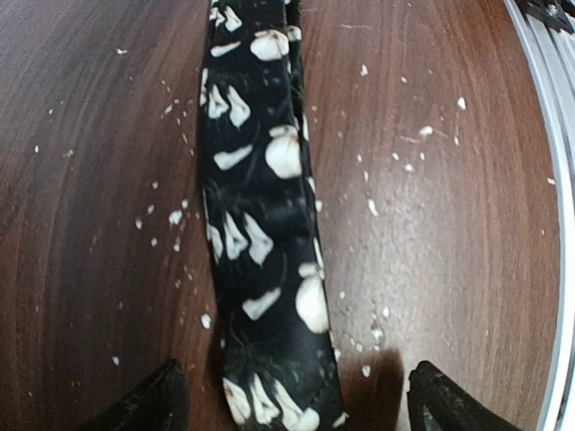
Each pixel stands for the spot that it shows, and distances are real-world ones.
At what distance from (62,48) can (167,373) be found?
19.0 centimetres

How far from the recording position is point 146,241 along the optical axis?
0.106 m

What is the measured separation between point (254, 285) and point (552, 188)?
16.3 centimetres

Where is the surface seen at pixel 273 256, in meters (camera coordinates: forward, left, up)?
(0.091, 0.007, -0.010)

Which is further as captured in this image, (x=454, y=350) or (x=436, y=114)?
(x=436, y=114)

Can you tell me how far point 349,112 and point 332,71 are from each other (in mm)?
24

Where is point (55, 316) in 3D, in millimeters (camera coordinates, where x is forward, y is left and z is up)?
(96, 101, -39)

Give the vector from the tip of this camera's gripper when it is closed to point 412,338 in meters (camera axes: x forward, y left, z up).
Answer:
(0.012, -0.044, 0.009)

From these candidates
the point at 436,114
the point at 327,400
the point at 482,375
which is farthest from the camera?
the point at 436,114

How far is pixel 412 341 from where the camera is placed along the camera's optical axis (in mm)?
104

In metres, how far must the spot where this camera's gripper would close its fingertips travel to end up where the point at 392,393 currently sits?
0.038

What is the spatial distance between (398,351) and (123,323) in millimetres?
105

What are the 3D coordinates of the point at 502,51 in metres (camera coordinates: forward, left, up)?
(0.145, -0.137, 0.115)

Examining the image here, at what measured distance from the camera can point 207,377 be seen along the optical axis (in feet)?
0.318

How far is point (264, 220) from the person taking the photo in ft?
0.316

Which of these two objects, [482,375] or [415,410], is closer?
[415,410]

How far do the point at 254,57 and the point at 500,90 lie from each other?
0.139 meters

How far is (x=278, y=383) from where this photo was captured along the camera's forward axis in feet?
0.258

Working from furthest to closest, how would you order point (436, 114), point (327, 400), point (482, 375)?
1. point (436, 114)
2. point (482, 375)
3. point (327, 400)

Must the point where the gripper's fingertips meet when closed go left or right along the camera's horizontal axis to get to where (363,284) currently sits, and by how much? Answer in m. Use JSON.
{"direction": "right", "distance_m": 0.024}

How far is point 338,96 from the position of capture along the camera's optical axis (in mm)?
124

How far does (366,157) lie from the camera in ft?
0.390

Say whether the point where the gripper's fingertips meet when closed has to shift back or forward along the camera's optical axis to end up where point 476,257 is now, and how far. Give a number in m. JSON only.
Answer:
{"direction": "forward", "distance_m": 0.020}

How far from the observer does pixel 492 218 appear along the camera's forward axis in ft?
0.386

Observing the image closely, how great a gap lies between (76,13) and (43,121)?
0.296 ft

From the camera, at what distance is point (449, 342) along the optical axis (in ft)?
0.344
